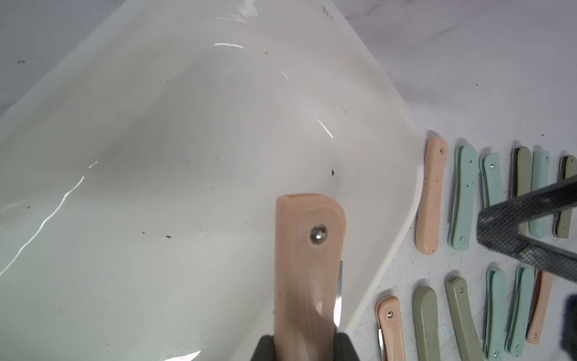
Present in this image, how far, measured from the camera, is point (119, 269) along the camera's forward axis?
15.4 centimetres

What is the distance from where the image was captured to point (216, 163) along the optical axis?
177 mm

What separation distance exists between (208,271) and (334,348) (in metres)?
0.111

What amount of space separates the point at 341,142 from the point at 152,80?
133 millimetres

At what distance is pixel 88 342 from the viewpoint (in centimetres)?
14.9

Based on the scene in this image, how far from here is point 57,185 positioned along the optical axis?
0.466ft

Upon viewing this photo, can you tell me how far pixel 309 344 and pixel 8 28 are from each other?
0.619ft

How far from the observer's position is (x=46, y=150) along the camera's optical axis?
0.140m

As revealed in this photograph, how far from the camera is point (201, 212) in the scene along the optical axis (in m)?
0.173

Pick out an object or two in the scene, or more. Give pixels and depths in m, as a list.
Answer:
- box (96,195): 0.150 m
- laid-out knives (430,195): 0.248 m

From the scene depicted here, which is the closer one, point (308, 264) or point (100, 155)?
point (308, 264)

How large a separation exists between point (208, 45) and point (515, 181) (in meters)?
0.343

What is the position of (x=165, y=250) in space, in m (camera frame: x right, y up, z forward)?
(-0.072, -0.039, 0.165)

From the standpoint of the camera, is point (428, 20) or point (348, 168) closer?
point (348, 168)

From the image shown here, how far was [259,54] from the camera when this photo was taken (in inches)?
7.34

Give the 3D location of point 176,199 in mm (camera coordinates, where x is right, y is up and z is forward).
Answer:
(-66, -11, 167)

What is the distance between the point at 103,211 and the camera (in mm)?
151

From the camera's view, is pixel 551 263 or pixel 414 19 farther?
pixel 414 19
